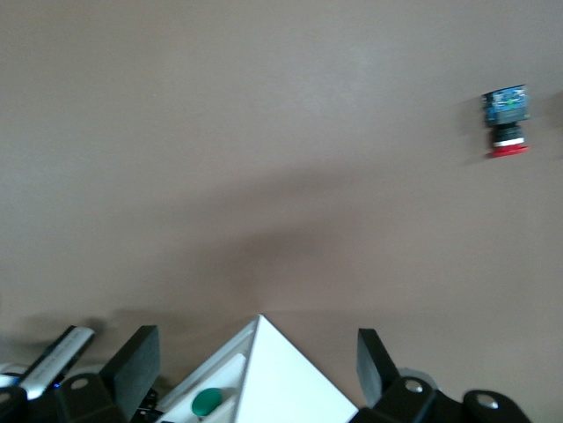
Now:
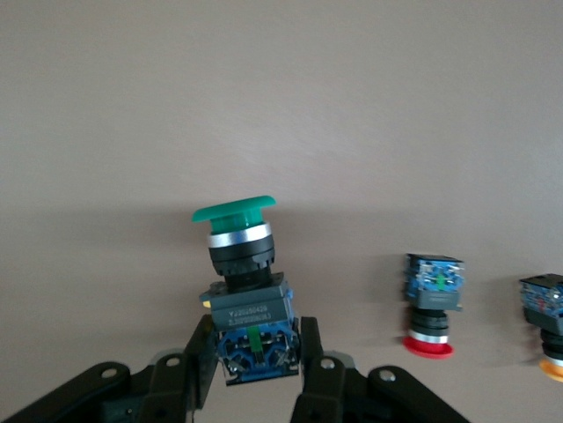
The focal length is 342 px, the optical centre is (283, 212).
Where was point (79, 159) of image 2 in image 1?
[260, 95]
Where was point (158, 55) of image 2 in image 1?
[290, 14]
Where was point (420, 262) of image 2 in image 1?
[493, 94]
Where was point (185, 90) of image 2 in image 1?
[311, 31]
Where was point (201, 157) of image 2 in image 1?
[332, 71]
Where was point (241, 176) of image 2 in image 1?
[359, 76]
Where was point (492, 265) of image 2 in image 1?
[549, 84]
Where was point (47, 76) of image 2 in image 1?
[229, 51]
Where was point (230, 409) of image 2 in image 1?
[386, 226]
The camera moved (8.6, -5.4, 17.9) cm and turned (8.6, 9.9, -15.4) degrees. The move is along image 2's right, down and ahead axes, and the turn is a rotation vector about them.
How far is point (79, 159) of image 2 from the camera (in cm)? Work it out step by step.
In image 1: (260, 95)
Lens distortion: small
With the camera's turn undone = (260, 95) rotated by (-8.6, -9.9, 15.4) degrees = (227, 138)
Parallax in x = 227 - 79 = 148 px
Pixels from centre = 227 - 283 = -56 px
Depth = (focal length * move right - pixels from centre * move ahead) / parallax = (342 * 8.6 - (-56) * 17.9) / 148 = (2941.2 - (-1002.4)) / 148 = 3943.6 / 148 = 26.6 cm
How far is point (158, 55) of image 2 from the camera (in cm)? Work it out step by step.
In image 1: (290, 14)
Lens distortion: small
With the camera's turn undone = (290, 14) rotated by (-8.6, -9.9, 15.4) degrees = (275, 78)
Parallax in x = 275 - 158 = 117 px
Pixels from centre = 275 - 283 = -8 px
Depth = (focal length * move right - pixels from centre * move ahead) / parallax = (342 * 8.6 - (-8) * 17.9) / 117 = (2941.2 - (-143.2)) / 117 = 3084.4 / 117 = 26.4 cm
